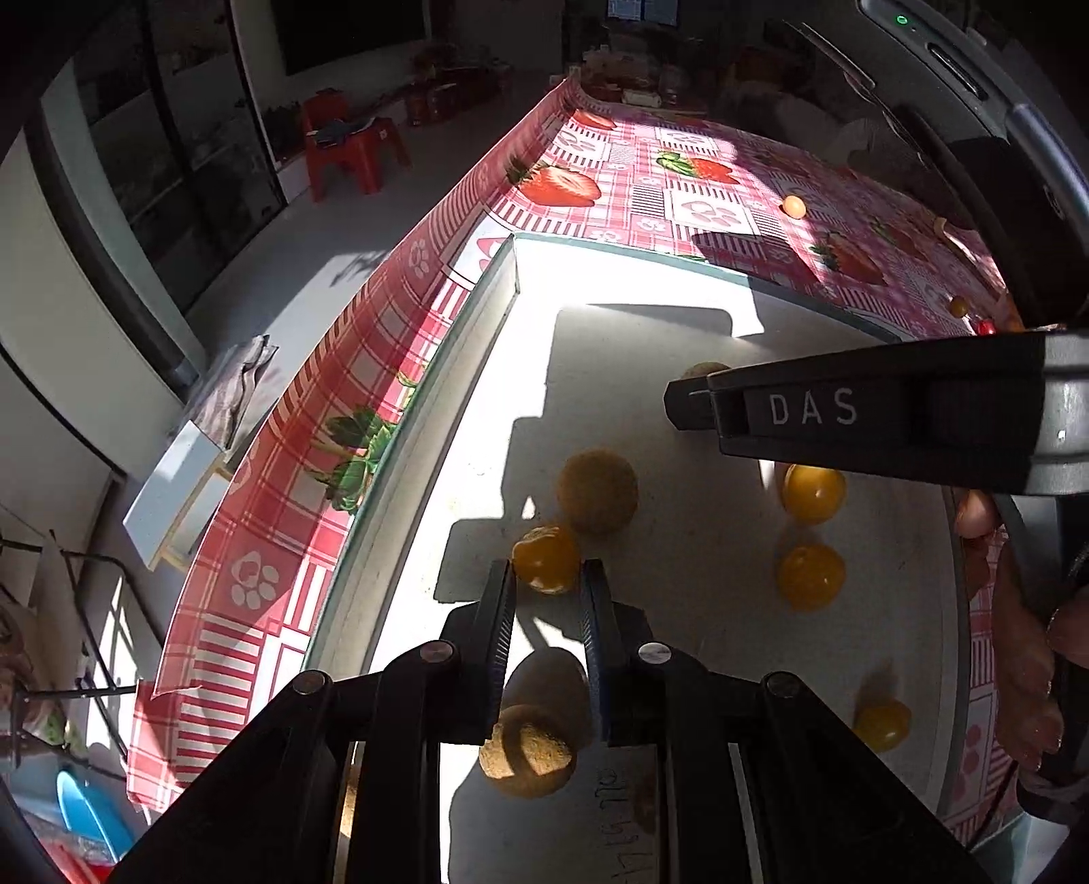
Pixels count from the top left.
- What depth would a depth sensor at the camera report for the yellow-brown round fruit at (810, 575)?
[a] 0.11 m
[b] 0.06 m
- [a] 0.11 m
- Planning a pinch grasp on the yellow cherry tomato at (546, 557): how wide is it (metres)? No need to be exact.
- 0.02 m
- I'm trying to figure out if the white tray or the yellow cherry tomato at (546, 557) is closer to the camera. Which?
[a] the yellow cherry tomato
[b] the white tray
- [a] the yellow cherry tomato
